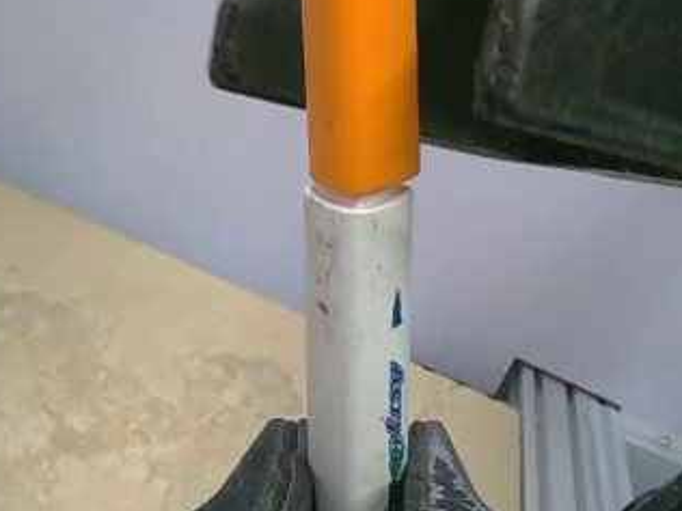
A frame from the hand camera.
Tell me if the orange pen cap located at (359, 39) is beyond 5 cm from the camera. yes
Checking: how far is the surface at (191, 128) from my camera right now (cm)? Roughly is fine. 71 cm
What's the camera depth reading for the white pen located at (359, 384) (cm)? Roughly is fine. 11 cm
Is it the case that the surface at (352, 315) is closer to the camera than the surface at (46, 50)? yes
